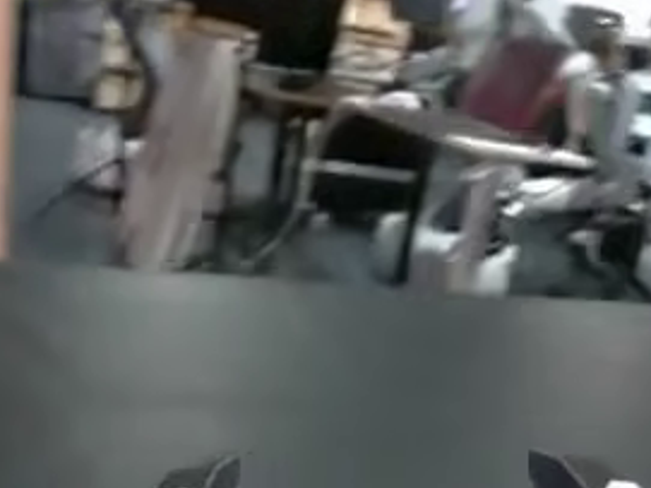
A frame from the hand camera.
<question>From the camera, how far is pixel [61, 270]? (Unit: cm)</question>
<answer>~56.9 centimetres</answer>
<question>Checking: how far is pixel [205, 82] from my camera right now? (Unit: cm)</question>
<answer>~255.1 centimetres</answer>
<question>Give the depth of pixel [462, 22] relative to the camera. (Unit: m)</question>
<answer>~2.897 metres</answer>
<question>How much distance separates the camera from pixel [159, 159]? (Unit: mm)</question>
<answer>~2906 millimetres</answer>
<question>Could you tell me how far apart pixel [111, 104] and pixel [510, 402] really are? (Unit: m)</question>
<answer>~5.592 metres</answer>
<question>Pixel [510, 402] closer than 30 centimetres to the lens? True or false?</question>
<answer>False</answer>
